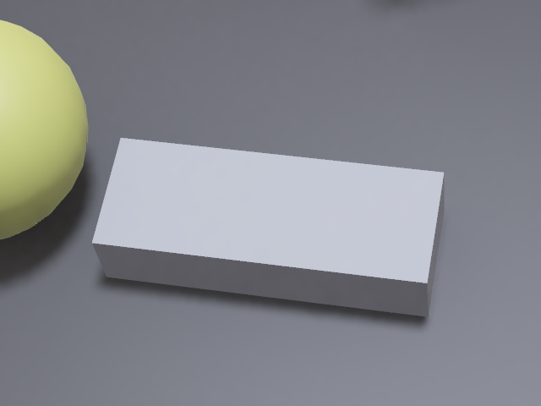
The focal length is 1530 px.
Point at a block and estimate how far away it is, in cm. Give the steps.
Pixel: (272, 226)
Opposite edges: (103, 203), (437, 244)
Apparent size = sqrt((437 - 103)^2 + (244 - 203)^2) = 337 px
Actual size ≈ 10.9 cm
Distance = focal length * actual size / apparent size = 1530 * 10.9 / 337 = 49.5 cm
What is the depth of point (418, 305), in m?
0.49
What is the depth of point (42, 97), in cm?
48.2
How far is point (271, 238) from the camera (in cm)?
48.7
